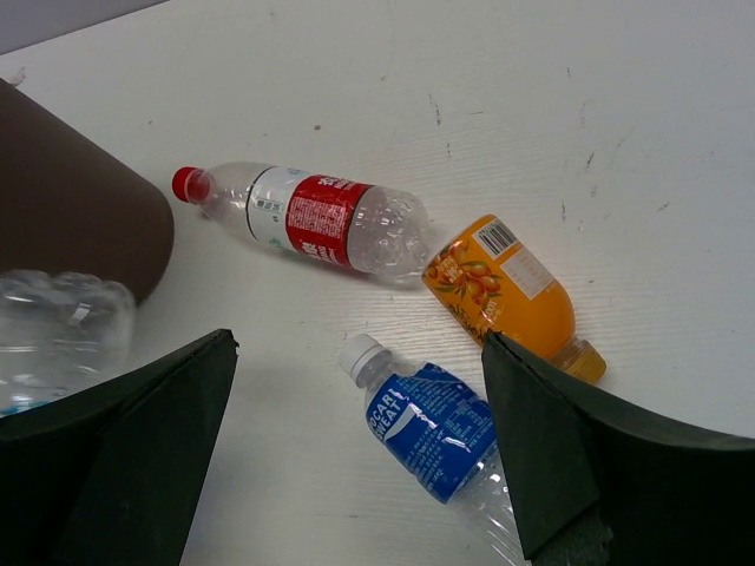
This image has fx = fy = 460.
**To drag a cursor across this photo from the red cap at (190, 188) to the orange bottle at (493, 285), which way would you move the mouse, left or right?
[A] right [B] left**
A

**Pulled directly away from the camera, would the orange bottle at (493, 285) lead the way ahead of the red cap at (190, 188)?
[A] no [B] yes**
A

**Would a depth camera at this viewpoint give the red cap at (190, 188) a lesser depth reading than the orange bottle at (493, 285)?
[A] yes [B] no**
B

**Suppose the frame were flipped horizontally; would the orange bottle at (493, 285) then be leftward of the red cap at (190, 188)?
[A] yes [B] no**
A

